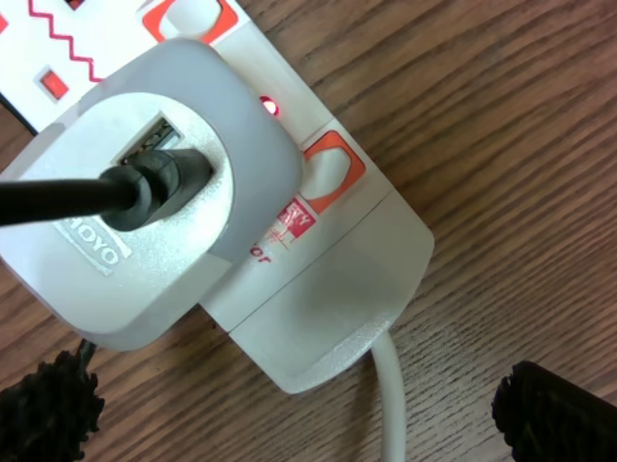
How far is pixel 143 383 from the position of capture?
15.4 cm

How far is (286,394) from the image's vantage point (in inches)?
6.05

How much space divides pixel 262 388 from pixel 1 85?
12.5 cm

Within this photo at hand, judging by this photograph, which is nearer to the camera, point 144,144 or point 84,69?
point 144,144

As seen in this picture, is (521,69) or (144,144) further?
(521,69)

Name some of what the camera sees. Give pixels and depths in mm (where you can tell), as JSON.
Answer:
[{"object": "thick white cord", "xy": [390, 399]}, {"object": "white adapter", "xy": [145, 276], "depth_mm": 86}]

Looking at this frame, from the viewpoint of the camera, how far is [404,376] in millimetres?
151

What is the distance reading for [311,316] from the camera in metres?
0.121

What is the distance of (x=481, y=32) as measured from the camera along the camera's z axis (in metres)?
0.131

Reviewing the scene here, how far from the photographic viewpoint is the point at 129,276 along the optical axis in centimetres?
8.6

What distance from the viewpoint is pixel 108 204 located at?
6.2 centimetres

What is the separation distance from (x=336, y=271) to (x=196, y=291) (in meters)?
0.043

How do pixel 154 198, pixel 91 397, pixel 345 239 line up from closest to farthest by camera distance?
pixel 154 198
pixel 91 397
pixel 345 239

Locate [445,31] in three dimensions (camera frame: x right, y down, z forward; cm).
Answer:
(4.3, -6.3, 13.1)

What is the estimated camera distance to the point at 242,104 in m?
0.083

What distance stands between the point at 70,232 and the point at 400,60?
10.7 centimetres

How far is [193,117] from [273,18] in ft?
0.227

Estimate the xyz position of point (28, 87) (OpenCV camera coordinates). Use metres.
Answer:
(-0.075, -0.039, 0.111)
